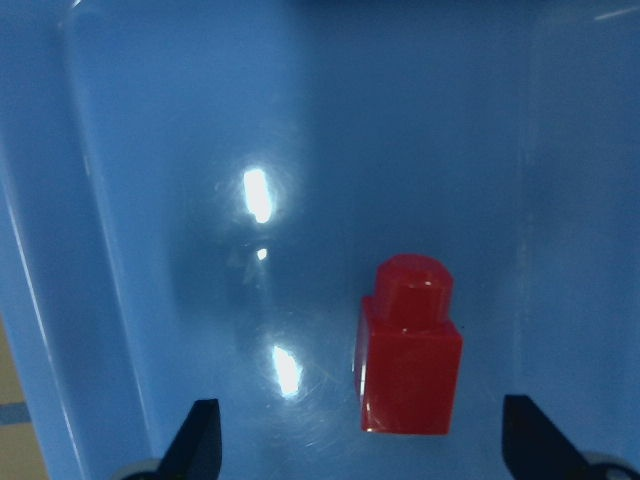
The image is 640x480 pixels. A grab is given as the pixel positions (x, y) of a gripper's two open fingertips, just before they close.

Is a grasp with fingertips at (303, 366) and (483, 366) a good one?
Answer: Yes

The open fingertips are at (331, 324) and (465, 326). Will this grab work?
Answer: Yes

